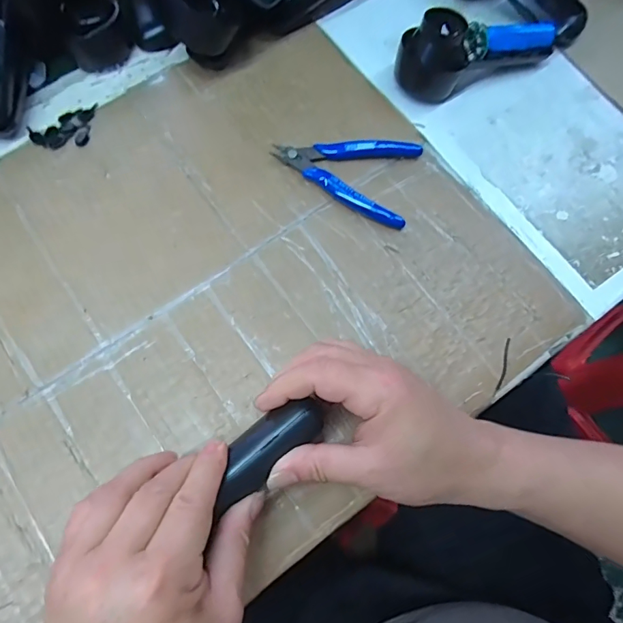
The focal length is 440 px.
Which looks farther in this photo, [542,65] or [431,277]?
[542,65]

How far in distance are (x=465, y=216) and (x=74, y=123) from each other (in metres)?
0.343

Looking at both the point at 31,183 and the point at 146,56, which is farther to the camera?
the point at 146,56

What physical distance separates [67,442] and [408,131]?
1.199 feet

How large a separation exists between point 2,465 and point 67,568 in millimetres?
140

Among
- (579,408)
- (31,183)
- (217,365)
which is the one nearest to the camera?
(217,365)

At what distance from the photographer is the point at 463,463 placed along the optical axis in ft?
0.817

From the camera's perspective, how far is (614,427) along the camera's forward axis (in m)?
1.104

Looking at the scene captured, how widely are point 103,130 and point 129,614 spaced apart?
358 millimetres

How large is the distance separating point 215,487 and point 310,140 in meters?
0.289

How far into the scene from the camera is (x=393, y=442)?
0.784 ft

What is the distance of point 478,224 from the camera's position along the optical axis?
1.205 ft

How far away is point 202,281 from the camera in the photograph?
1.124 feet

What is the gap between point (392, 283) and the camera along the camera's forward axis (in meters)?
0.348

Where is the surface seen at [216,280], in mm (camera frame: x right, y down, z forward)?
(-74, -24, 343)

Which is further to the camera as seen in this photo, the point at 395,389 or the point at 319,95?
the point at 319,95

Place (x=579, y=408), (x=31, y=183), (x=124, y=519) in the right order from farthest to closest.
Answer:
(x=579, y=408), (x=31, y=183), (x=124, y=519)

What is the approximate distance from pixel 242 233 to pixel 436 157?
181 millimetres

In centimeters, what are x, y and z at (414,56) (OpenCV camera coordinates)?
(8.7, -21.6, 37.6)

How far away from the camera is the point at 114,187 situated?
364 mm

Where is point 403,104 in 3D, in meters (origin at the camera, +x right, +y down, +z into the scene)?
(0.084, -0.187, 0.400)

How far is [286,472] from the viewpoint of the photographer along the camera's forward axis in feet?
0.824

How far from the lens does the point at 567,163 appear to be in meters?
0.389
